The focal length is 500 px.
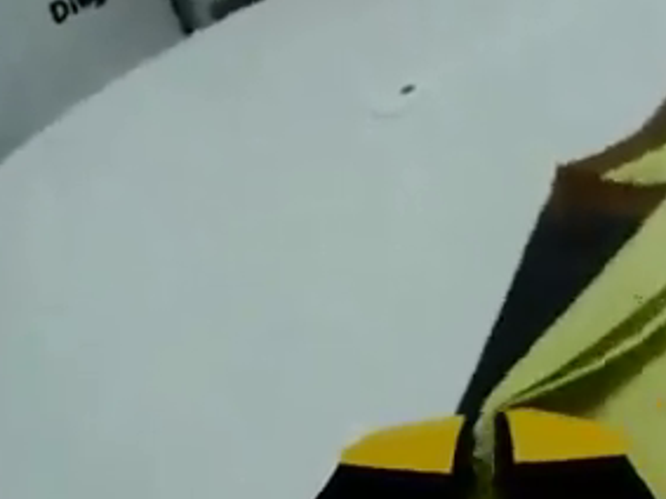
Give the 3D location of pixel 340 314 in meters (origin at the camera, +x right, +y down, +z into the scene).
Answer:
(0.002, 0.026, 0.202)

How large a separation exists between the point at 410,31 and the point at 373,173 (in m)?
0.22

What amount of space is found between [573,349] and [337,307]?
0.339ft

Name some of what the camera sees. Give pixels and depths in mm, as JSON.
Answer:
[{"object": "white table", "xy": [220, 234], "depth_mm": 279}]

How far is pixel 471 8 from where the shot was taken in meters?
0.42

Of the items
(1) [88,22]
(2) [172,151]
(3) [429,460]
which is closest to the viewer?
(3) [429,460]

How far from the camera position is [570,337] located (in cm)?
12.5

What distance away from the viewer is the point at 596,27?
1.008 ft

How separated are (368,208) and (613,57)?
0.623ft

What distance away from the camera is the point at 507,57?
1.027ft

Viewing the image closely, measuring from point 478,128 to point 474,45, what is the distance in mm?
125

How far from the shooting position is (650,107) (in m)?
0.22

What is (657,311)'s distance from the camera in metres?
0.12

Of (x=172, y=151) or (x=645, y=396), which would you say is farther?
(x=172, y=151)

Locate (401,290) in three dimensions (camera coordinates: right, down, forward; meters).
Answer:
(0.027, 0.016, 0.198)

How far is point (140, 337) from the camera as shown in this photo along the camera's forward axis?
0.24m

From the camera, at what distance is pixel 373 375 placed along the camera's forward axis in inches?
6.86

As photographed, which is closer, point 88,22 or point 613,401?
point 613,401
